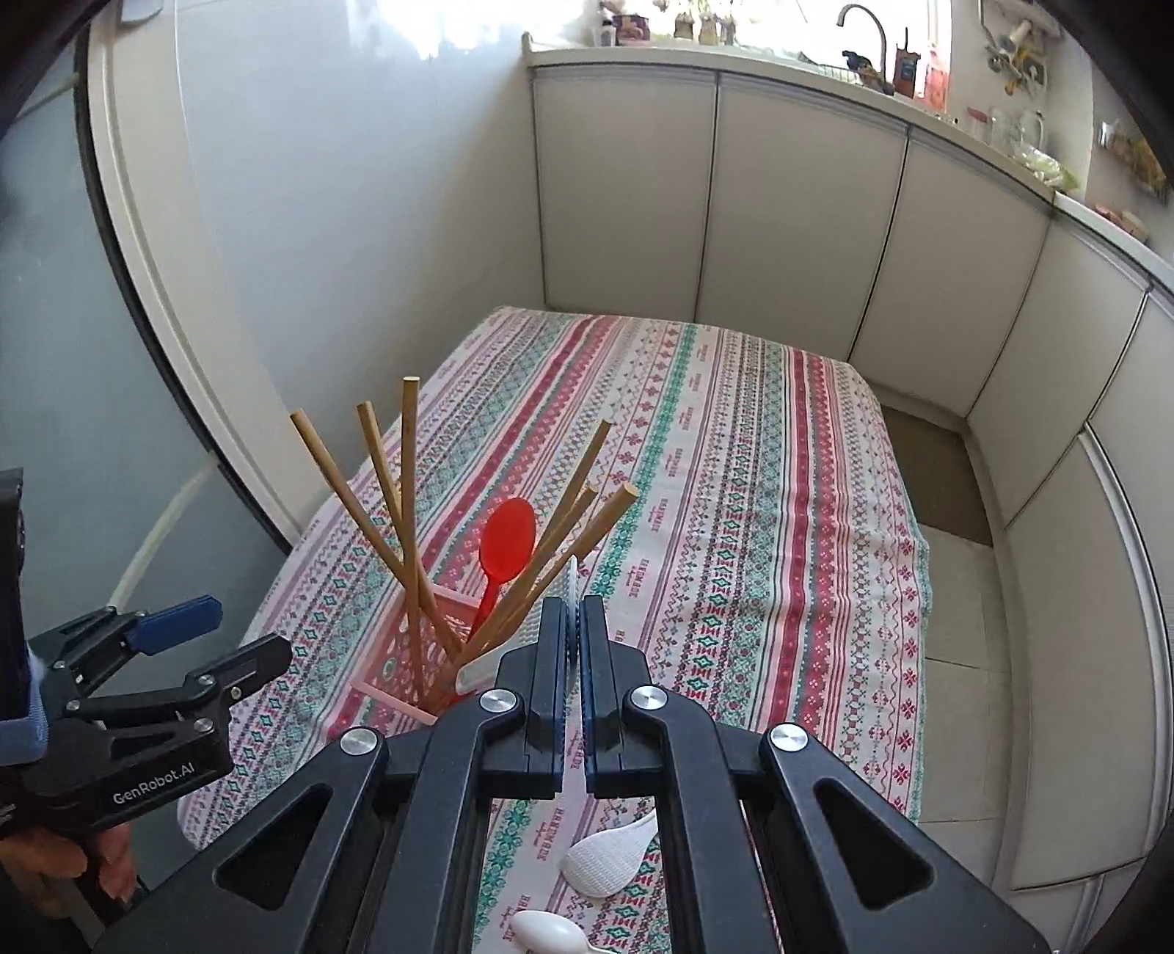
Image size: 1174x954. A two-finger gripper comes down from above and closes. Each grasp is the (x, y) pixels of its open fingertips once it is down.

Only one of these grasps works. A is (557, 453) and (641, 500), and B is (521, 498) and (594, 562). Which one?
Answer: A

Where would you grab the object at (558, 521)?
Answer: [[566, 465], [624, 496]]

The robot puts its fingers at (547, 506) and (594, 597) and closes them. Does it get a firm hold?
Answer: No

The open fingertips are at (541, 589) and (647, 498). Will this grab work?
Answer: Yes

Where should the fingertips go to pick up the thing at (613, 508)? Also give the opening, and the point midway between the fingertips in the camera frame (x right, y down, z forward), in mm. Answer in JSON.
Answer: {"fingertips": [[531, 540], [668, 541]], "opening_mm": 59, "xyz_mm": [11, 19, 190]}

